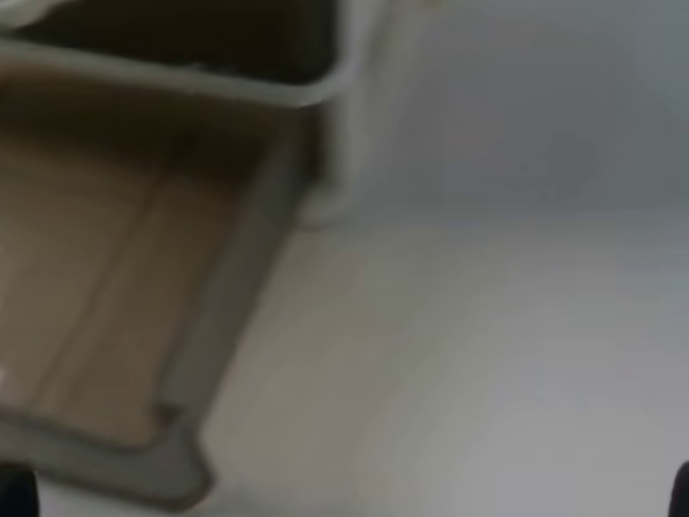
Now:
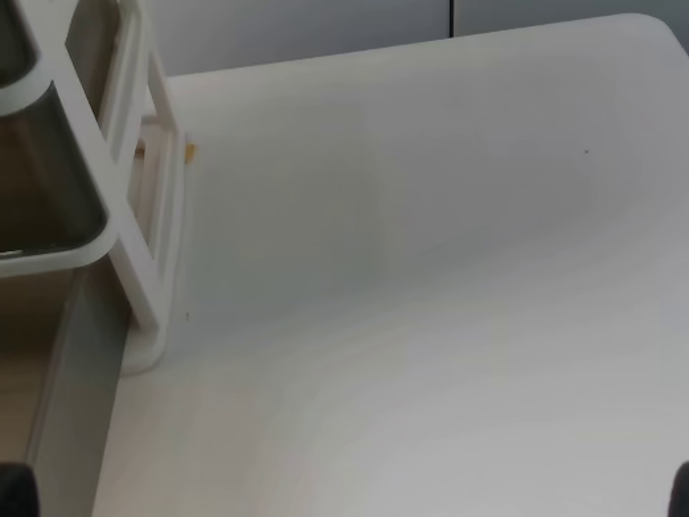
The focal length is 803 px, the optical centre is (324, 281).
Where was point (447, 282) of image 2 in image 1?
[660, 233]
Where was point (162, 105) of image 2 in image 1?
out of view
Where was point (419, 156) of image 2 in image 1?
[669, 78]
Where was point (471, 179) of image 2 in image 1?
out of view
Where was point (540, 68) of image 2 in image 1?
out of view
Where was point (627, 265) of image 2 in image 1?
out of view
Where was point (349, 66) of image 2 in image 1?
out of view
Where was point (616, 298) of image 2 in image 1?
out of view
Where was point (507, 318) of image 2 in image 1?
out of view
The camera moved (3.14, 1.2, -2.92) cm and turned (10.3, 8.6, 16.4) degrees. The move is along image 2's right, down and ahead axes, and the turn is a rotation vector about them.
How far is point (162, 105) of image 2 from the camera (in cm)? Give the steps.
Same point in image 1: out of view, so can't triangulate
Depth ≈ 49.9 cm
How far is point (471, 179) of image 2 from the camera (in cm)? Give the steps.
Same point in image 1: out of view, so can't triangulate
Depth ≈ 48.8 cm
